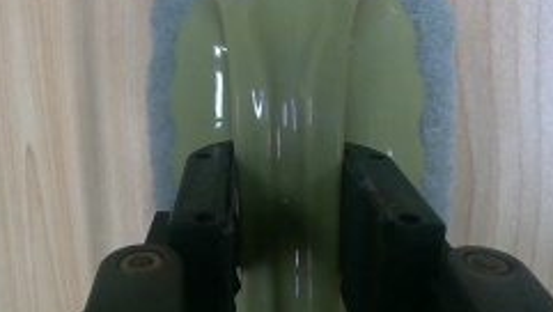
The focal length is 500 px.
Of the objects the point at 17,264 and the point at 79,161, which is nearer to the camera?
the point at 79,161

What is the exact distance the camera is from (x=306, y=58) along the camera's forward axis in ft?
0.323

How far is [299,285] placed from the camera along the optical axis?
9.8 cm

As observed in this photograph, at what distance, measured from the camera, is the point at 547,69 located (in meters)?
0.150

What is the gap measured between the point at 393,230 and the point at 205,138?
0.052 metres

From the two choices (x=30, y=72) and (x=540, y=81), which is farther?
(x=30, y=72)

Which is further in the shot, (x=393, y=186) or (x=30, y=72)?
(x=30, y=72)

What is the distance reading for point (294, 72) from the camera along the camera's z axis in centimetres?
9.8

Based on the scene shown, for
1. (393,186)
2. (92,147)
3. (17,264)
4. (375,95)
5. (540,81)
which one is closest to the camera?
(393,186)

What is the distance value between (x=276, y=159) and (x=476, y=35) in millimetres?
89

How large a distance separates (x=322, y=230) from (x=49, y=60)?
149mm

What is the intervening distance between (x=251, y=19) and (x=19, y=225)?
0.171m

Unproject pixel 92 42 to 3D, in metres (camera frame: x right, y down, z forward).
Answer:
(-0.071, -0.044, 0.188)

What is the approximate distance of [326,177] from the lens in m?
0.098

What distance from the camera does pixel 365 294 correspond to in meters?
0.084

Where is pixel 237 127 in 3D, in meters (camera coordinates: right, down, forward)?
(-0.008, -0.006, 0.099)

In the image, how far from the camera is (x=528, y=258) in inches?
6.33

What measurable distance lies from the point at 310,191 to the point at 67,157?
0.139 m

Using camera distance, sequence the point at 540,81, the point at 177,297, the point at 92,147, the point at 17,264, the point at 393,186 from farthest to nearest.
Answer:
the point at 17,264 → the point at 92,147 → the point at 540,81 → the point at 393,186 → the point at 177,297

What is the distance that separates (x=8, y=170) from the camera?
0.211 m

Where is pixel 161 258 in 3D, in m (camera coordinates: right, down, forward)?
(-0.017, 0.015, 0.073)

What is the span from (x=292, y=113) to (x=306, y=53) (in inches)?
0.47

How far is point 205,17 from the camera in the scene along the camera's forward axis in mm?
106
